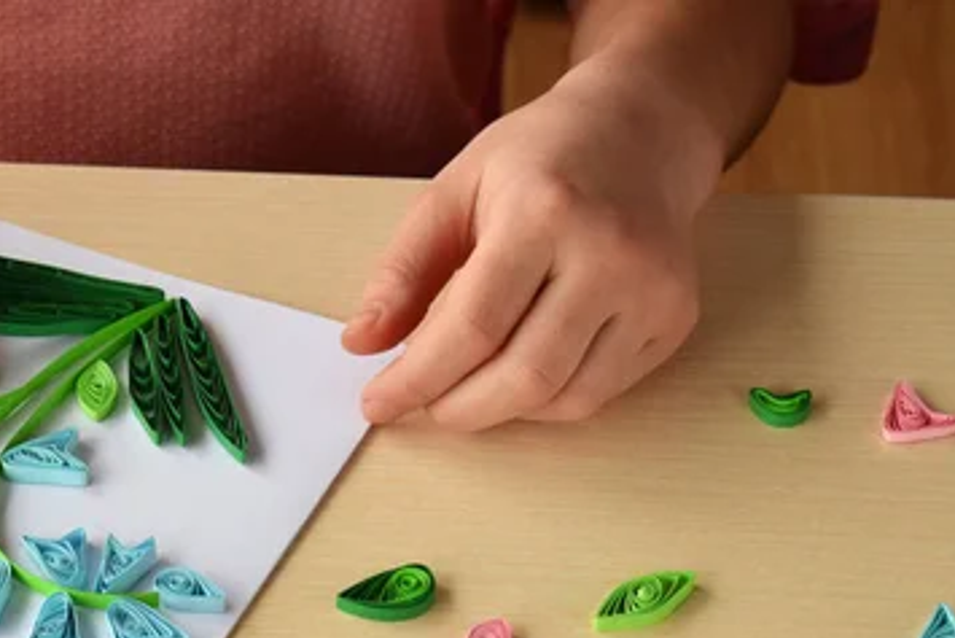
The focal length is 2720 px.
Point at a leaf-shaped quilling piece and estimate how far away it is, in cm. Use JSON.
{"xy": [211, 383], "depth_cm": 73.9}
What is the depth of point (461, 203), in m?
0.744
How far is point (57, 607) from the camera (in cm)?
68.5
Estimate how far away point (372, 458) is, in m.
0.728
